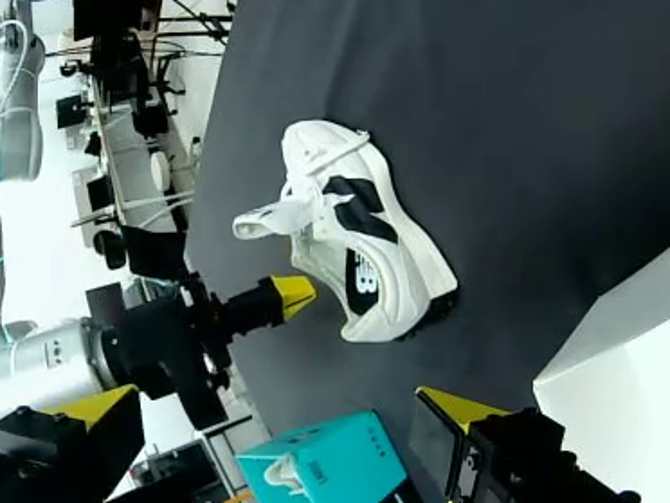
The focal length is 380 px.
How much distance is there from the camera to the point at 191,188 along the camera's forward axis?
3495 millimetres

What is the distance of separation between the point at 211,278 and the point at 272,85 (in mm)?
663

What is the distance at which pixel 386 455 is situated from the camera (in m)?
0.52

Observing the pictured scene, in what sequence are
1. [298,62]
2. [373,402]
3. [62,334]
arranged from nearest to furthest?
[62,334], [298,62], [373,402]

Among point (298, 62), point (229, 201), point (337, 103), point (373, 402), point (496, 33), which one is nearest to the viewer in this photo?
point (496, 33)

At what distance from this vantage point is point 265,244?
0.71m

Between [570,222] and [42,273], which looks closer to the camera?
[570,222]

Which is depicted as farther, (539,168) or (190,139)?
(190,139)

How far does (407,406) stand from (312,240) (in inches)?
10.74

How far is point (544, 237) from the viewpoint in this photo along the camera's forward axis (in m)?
0.29

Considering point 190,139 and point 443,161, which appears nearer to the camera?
point 443,161

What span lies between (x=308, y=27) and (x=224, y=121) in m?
0.34

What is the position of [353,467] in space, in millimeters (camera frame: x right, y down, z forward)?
(37, 314, 493)

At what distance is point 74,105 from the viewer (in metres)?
3.55

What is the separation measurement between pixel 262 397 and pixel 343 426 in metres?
0.52

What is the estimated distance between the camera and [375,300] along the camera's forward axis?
367mm

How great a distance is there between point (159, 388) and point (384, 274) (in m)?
0.23

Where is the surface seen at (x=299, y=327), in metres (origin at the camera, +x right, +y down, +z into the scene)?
(-0.063, 0.139, 0.688)

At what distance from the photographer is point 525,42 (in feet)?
0.82

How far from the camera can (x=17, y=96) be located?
1.643 feet

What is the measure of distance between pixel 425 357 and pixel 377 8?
40.4cm

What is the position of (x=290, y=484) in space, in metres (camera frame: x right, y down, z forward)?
(-0.074, 0.475, 0.671)

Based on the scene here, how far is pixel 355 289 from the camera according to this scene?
0.39 metres
